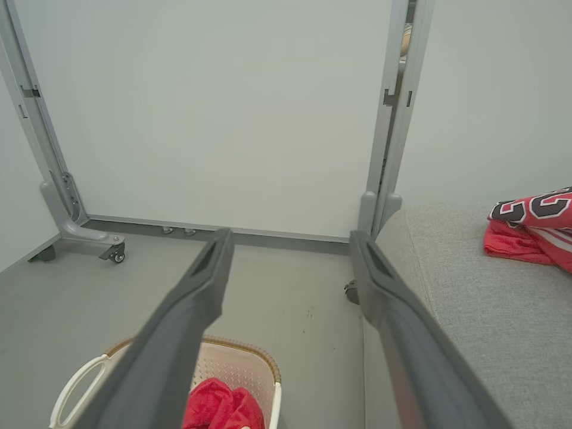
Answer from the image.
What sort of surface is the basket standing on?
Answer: A plain grey floor
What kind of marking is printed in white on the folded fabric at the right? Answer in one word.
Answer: Numbers
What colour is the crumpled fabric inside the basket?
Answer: The fabric in the basket is red.
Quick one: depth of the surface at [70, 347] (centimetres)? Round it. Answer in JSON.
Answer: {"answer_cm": 65}
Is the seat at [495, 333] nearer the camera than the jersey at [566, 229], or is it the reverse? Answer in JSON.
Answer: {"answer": "seat"}
